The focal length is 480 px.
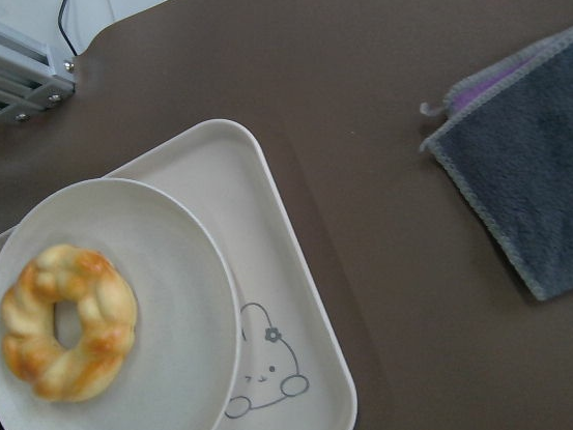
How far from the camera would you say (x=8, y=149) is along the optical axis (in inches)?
15.29

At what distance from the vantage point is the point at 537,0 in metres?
0.26

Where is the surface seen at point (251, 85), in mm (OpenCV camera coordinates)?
(-23, -86, 316)

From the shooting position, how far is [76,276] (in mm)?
320

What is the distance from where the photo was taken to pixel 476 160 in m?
0.26

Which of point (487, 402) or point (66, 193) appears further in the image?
point (66, 193)

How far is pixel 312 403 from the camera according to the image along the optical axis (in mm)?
285

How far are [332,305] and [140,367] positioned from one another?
141 mm

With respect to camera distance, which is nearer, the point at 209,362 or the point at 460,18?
the point at 460,18

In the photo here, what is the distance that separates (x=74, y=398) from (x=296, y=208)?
190 mm

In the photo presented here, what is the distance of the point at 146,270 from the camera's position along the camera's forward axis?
333mm

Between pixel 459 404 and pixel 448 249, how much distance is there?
0.277ft

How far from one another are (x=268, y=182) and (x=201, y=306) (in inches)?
3.62

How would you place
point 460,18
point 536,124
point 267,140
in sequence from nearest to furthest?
1. point 536,124
2. point 460,18
3. point 267,140

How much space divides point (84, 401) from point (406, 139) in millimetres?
282

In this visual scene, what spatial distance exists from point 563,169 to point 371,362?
148mm

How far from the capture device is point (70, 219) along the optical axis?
348 mm

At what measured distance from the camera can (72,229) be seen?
35.1 centimetres

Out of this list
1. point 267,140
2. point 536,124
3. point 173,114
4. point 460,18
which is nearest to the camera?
point 536,124

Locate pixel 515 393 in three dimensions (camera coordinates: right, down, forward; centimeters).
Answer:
(12.1, 9.4, 25.0)

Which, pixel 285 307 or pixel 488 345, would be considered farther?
pixel 285 307

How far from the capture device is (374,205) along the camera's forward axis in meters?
0.28

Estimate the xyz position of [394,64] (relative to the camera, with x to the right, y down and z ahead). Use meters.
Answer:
(0.065, -0.090, 0.284)
